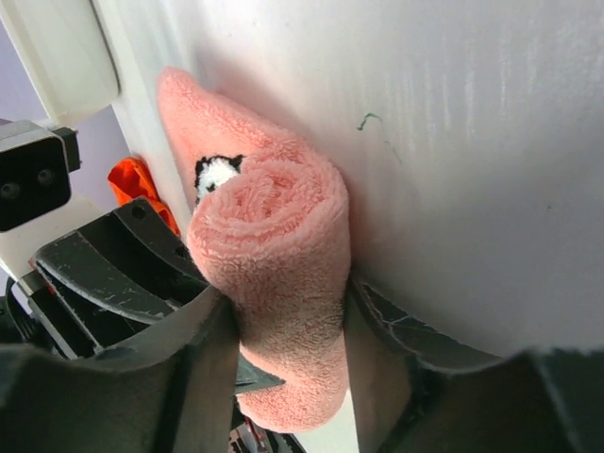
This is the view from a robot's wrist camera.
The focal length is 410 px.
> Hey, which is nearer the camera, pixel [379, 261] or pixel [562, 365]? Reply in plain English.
Looking at pixel [379, 261] and pixel [562, 365], what sits nearer the lens is pixel [562, 365].
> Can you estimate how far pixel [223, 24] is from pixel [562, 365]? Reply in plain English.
Pixel [562, 365] and pixel [223, 24] are 16.7 centimetres apart.
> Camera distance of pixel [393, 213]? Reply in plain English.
Relative to the camera, pixel [393, 213] sits at a depth of 11.5 centimetres.
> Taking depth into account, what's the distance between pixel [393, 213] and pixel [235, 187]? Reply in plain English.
The 3D distance between pixel [393, 213] and pixel [235, 187] comes to 4.8 centimetres.
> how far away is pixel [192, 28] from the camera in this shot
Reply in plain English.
The distance between the lens and pixel [192, 28] is 19.3 centimetres.
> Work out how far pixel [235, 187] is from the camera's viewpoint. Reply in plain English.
The camera is separated from pixel [235, 187] by 12.6 centimetres.
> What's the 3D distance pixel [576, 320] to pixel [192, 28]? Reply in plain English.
In the real scene, pixel [576, 320] and pixel [192, 28] are separated by 19.1 centimetres, point to point.
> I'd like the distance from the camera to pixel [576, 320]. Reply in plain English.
The range from the camera to pixel [576, 320] is 7.8 centimetres.
